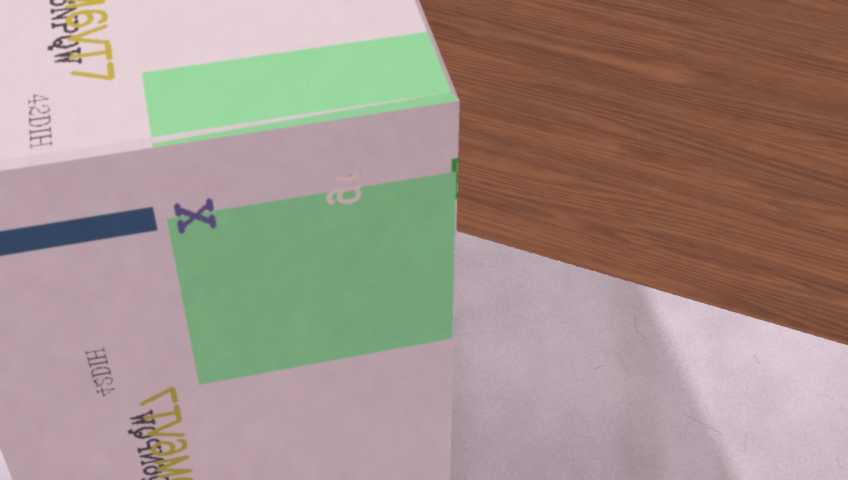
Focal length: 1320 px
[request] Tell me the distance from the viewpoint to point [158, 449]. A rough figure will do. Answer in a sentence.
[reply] From where the picture was taken, point [158, 449] is about 18 cm away.
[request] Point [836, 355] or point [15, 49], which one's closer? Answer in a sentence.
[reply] Out of point [15, 49] and point [836, 355], closest to the camera is point [15, 49].
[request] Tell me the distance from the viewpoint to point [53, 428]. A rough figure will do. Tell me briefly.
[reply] Along the camera's viewing axis, point [53, 428] is 17 cm out.
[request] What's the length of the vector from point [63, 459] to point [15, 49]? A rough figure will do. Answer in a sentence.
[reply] The segment joining point [63, 459] and point [15, 49] has a length of 6 cm.
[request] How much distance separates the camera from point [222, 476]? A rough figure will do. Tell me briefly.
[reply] The camera depth at point [222, 476] is 19 cm.
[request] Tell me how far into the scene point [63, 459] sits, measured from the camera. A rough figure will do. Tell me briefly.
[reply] Point [63, 459] is at a depth of 18 cm.
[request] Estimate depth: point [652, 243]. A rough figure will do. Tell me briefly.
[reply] The z-distance from the camera to point [652, 243] is 146 cm.
